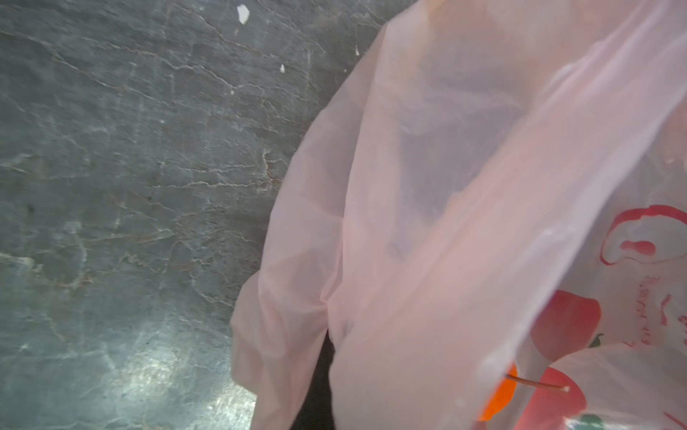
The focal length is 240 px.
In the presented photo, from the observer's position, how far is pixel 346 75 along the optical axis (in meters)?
0.158

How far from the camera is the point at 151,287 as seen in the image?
0.114 m

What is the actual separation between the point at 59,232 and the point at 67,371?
0.179 feet

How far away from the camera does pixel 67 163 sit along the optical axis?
0.106m

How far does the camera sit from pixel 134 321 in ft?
0.362

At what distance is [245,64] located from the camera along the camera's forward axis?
13.6 cm

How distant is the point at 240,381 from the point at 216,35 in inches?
6.78

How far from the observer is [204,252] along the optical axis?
122mm

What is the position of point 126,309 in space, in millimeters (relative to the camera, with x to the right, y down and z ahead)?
(-99, 45, 110)

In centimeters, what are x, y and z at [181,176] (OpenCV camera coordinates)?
(-8.2, -1.3, 12.1)

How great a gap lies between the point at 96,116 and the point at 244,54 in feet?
0.249

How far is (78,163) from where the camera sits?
0.107 metres

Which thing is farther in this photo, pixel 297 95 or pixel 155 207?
pixel 297 95

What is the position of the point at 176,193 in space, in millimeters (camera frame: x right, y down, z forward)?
(-83, -5, 120)

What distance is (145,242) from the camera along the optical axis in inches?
4.49

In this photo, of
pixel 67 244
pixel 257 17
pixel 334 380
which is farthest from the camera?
pixel 257 17

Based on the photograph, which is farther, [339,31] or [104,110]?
[339,31]

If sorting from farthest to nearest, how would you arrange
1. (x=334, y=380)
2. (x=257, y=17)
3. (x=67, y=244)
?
(x=257, y=17), (x=67, y=244), (x=334, y=380)

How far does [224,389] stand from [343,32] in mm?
207

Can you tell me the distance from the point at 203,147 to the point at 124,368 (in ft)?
0.332

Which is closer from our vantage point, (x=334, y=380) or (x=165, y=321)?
(x=334, y=380)

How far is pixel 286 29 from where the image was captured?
147 millimetres
